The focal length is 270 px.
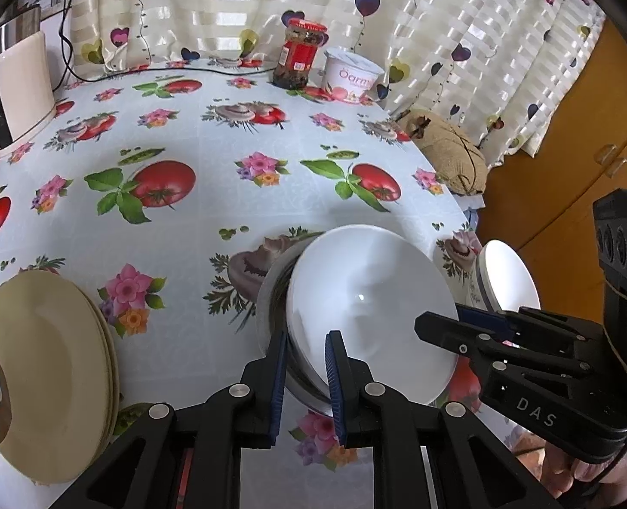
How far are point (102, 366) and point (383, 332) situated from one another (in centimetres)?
18.4

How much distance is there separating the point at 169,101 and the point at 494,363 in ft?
1.485

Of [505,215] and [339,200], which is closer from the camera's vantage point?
[339,200]

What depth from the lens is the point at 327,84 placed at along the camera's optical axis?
427 mm

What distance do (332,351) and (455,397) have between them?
0.181 metres

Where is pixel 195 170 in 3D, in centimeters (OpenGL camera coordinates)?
(-11.8, 8.7, -24.0)

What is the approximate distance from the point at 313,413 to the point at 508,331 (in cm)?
14.2

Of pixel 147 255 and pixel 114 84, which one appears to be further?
pixel 114 84

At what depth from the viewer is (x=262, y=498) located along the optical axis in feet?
0.376

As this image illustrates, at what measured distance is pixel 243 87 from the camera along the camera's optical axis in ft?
1.229

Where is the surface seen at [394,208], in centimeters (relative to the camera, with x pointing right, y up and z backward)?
(9.6, 5.5, -30.0)

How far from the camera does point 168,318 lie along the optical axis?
0.532 feet

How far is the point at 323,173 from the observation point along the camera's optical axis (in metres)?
0.293

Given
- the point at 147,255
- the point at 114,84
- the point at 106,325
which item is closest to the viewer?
the point at 106,325

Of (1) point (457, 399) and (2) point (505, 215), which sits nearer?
(1) point (457, 399)

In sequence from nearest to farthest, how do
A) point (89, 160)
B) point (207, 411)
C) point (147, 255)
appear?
point (207, 411)
point (147, 255)
point (89, 160)

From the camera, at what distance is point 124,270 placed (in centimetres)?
16.7

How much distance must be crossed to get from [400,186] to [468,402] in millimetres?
270

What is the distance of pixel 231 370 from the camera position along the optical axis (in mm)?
159

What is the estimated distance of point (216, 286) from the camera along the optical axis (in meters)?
0.187

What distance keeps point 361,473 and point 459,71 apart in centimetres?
91.6

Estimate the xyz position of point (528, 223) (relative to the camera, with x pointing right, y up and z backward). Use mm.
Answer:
(775, 128, -717)

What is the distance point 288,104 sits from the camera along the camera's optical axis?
37.1 cm
